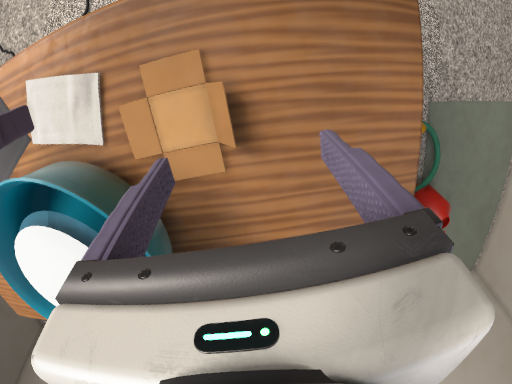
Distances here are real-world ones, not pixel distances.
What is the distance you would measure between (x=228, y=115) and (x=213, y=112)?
0.05 m

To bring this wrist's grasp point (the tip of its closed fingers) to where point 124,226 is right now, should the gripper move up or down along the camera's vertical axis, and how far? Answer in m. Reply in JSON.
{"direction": "down", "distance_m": 0.045}

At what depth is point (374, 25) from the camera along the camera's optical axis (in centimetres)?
34.5

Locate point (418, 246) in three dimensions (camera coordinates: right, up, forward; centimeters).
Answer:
(4.7, -1.6, 6.5)

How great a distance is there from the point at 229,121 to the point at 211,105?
5.3 cm

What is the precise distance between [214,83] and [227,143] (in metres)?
0.10

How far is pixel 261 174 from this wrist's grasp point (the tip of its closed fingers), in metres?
0.26

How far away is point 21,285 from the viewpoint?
0.42 m

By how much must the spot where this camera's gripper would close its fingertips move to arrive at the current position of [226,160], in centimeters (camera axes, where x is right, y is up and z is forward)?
(-4.2, 2.7, 24.6)

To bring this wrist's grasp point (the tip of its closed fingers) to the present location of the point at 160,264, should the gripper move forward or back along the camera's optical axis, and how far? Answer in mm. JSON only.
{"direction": "back", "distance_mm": 129}

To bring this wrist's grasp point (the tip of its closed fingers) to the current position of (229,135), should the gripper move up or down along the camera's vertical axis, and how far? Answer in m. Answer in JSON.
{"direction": "up", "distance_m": 0.056}

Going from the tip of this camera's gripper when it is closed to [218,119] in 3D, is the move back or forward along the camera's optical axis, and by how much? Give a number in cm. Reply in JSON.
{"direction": "forward", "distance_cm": 18.9}

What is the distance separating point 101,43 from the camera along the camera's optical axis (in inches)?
13.20

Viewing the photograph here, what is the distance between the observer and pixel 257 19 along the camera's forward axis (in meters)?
0.34

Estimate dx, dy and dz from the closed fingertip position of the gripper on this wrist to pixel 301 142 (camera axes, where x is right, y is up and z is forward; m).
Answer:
(0.086, 0.057, 0.237)

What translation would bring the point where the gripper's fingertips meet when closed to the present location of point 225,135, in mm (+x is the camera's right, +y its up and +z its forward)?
(-38, 59, 192)

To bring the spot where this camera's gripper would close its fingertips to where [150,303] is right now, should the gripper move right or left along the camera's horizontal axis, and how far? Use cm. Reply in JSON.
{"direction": "left", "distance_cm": 2.1}

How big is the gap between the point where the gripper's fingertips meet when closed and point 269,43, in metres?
0.25

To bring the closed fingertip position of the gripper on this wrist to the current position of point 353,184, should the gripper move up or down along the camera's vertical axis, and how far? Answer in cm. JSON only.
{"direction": "down", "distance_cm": 2.3}

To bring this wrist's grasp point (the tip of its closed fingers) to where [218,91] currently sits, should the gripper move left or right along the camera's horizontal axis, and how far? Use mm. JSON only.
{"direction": "left", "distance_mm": 45}
